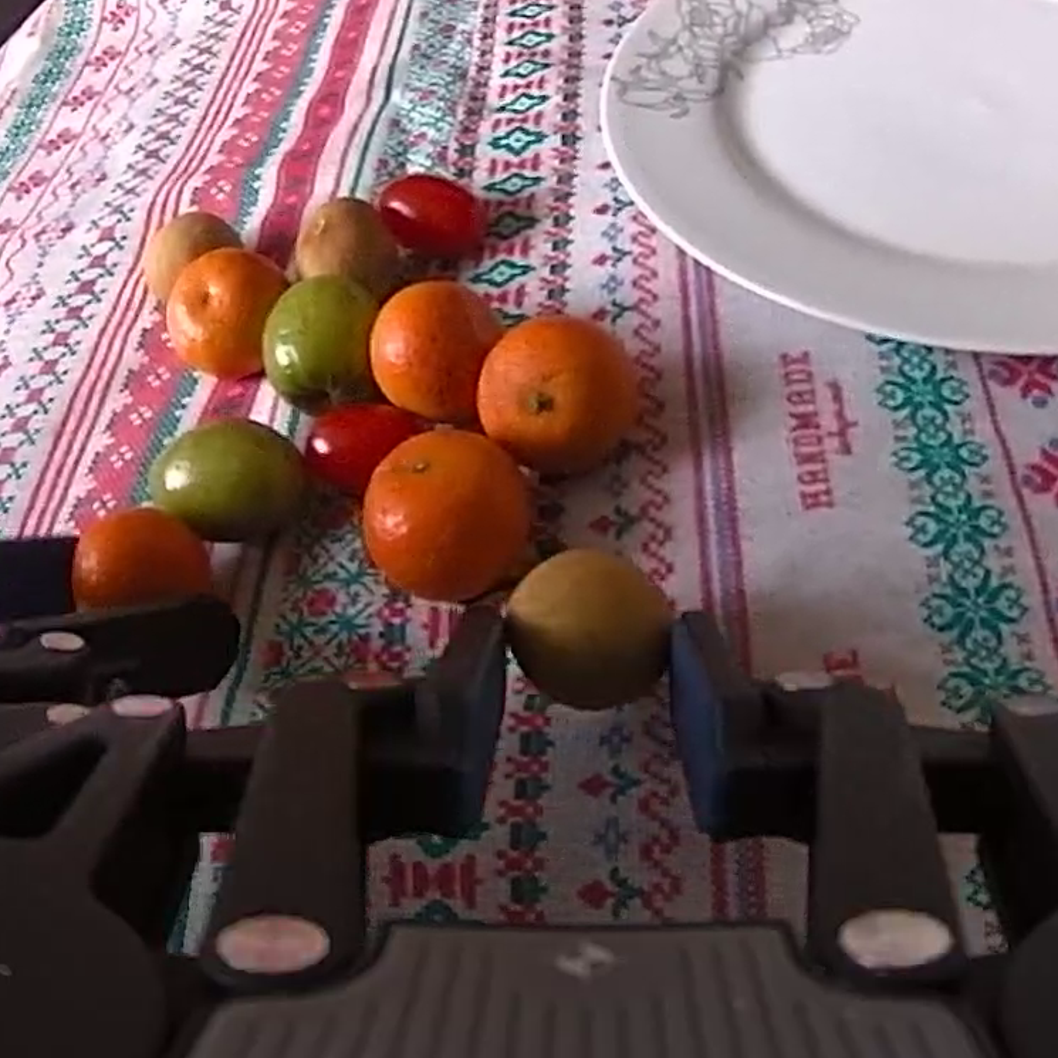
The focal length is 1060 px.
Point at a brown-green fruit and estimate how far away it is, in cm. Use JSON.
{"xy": [588, 628], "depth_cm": 13.8}
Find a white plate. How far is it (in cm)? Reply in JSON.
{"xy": [980, 128], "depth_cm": 26.1}
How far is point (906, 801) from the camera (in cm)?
7.4
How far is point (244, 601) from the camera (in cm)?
21.2
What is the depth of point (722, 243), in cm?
23.4
